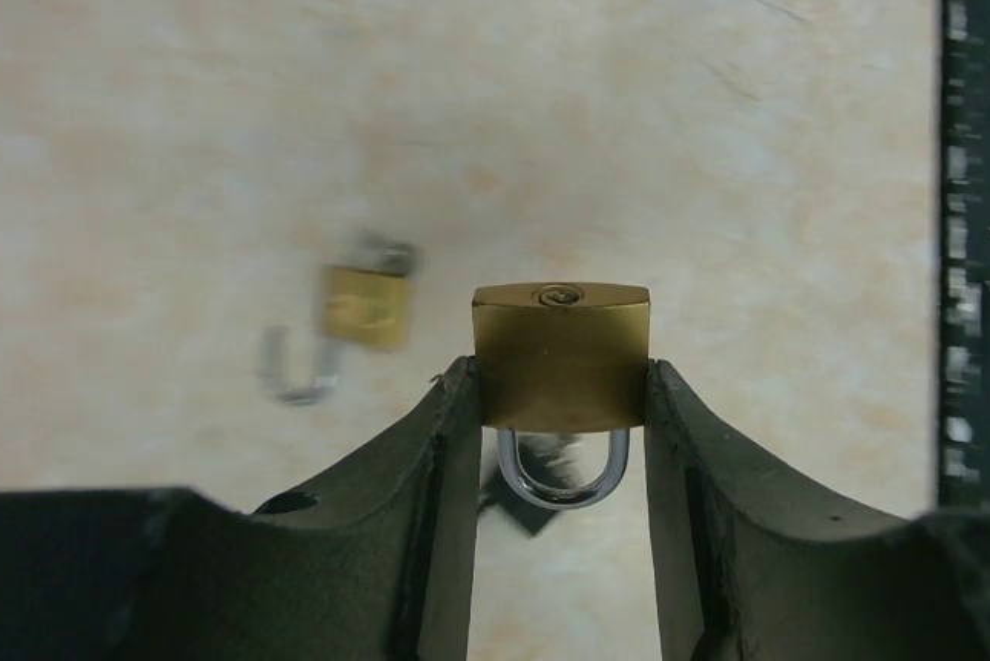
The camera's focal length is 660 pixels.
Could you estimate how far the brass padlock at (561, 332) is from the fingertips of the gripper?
2.1 centimeters.
